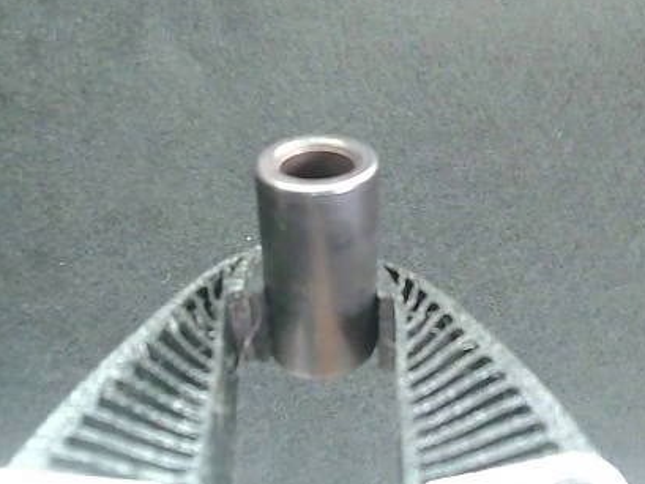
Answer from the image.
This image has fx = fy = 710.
The grey sleeve — depth in centimeters? Round it. Return JSON.
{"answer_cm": 11}
What is the true length of the grey sleeve, not its size in pixels in centimeters? Round it. Return JSON.
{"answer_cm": 4}
Hey, how wide's the grey sleeve in centimeters? Round it. Return JSON.
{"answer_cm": 2}
